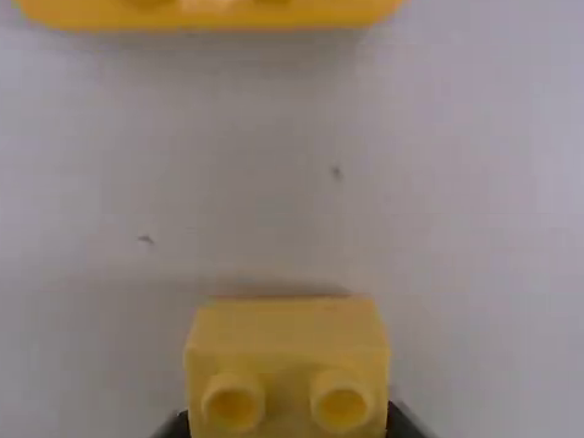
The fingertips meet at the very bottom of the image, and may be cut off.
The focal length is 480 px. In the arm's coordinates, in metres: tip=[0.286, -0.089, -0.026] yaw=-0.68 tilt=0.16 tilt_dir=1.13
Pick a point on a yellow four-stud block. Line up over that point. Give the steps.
Yellow four-stud block: at (287, 377)
Spot straight below the gripper: (287, 431)
Error right in the image ≈ 0.001 m
Error up in the image ≈ 0.021 m
Image right, in the arm's axes = (cos(yaw), sin(yaw)) = (cos(-0.68), sin(-0.68)) = (0.778, -0.629)
Image up, in the arm's axes = (-sin(yaw), cos(yaw)) = (0.629, 0.778)
Move = error right * image right + error up * image up = 0.001 * (0.778, -0.629) + 0.021 * (0.629, 0.778) = (0.014, 0.016) m
New position = tip + move = (0.286, -0.089) + (0.014, 0.016) = (0.300, -0.073) m
Length of the move = sqrt(0.014^2 + 0.016^2) = 0.021 m
Lined up already (within 0.02 m)? 0.021 >= 0.02, so no
